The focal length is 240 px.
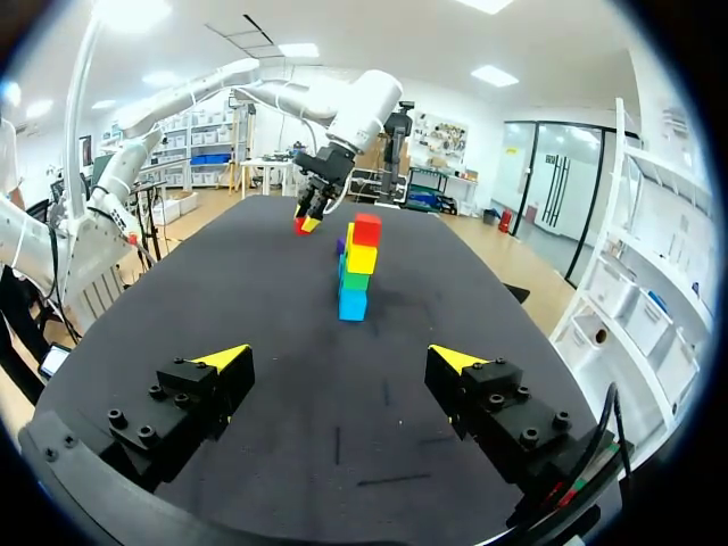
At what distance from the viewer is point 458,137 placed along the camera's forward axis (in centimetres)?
398.8

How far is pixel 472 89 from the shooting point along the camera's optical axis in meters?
3.38

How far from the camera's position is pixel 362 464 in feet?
0.45

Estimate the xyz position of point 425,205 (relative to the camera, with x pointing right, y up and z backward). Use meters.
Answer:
(1.377, 1.052, -4.021)

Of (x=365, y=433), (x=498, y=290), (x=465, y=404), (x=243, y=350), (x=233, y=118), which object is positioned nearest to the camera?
(x=465, y=404)

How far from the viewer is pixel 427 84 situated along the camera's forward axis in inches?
137.84

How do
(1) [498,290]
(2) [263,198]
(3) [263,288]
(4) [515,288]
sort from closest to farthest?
(3) [263,288] < (1) [498,290] < (2) [263,198] < (4) [515,288]

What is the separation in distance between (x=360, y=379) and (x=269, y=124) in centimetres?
476.5

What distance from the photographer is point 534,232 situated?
3360 mm

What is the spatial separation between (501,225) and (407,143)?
2384mm

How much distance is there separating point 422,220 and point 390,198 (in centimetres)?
211.6

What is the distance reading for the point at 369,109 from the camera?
0.41m

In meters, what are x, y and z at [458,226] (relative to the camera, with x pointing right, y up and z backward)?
(1.801, 0.615, -3.593)

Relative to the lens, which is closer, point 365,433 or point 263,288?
point 365,433

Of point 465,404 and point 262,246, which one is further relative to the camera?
point 262,246

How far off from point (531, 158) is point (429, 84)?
2.42 metres

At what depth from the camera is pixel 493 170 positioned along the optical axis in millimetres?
4255

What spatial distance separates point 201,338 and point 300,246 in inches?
10.95

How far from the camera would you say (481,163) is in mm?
4199

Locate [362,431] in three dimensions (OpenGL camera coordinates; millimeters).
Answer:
(12, -140, -166)

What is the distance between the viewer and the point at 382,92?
1.298 feet

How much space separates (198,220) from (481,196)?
5.25 m
